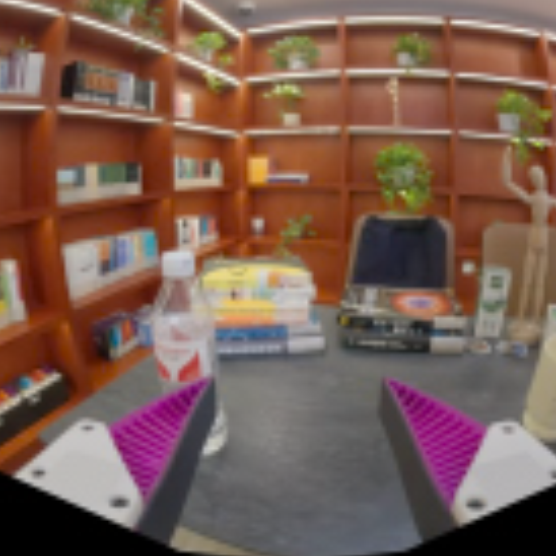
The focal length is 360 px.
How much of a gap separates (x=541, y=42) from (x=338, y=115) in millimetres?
1774

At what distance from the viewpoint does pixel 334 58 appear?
7.597 ft

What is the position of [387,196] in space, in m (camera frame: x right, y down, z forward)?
(0.738, -0.540, 2.273)

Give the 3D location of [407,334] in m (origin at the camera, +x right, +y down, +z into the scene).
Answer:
(0.222, 0.101, 0.580)

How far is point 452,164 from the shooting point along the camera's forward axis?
7.050 ft

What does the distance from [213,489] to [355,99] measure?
2650mm

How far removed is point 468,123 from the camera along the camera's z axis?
212.6cm

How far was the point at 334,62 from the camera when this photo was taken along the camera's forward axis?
7.629 ft

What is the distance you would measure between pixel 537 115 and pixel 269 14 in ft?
7.14

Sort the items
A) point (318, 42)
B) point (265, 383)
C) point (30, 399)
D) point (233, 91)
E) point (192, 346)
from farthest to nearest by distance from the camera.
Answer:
point (233, 91) > point (318, 42) > point (30, 399) > point (265, 383) > point (192, 346)

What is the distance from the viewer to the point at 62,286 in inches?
53.13

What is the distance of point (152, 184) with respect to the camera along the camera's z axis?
2.00 m

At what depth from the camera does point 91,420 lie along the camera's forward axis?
39.6 centimetres

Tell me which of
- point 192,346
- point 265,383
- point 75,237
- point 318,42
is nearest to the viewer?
point 192,346

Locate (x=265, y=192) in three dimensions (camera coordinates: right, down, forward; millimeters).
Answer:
(-103, -693, 2847)

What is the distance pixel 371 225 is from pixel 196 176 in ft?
5.26

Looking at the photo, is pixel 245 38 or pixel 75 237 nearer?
pixel 75 237

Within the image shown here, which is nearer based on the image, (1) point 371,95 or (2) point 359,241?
(2) point 359,241

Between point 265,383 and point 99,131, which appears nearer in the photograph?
point 265,383

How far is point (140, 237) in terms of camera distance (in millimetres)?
1951

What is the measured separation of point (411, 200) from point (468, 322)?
174.1 cm

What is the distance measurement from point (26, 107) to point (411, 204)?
2266 mm

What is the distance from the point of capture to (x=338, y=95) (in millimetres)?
2406
